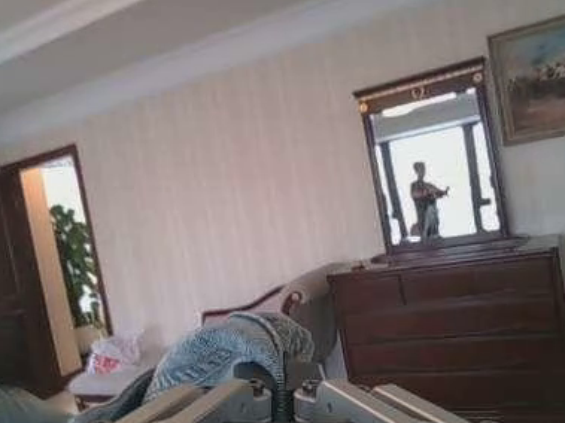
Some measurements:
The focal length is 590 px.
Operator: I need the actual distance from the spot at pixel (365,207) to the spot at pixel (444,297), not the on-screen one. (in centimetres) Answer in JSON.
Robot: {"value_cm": 84.9}
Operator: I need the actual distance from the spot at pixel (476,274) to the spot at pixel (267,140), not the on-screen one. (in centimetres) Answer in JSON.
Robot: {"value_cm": 162.6}
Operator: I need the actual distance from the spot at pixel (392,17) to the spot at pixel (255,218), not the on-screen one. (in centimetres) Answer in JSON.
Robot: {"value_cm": 152.5}
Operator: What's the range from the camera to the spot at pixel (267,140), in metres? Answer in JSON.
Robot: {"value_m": 3.900}
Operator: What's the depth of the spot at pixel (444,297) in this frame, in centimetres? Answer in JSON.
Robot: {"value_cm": 302.8}
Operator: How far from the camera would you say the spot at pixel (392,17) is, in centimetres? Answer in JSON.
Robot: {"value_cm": 348.8}
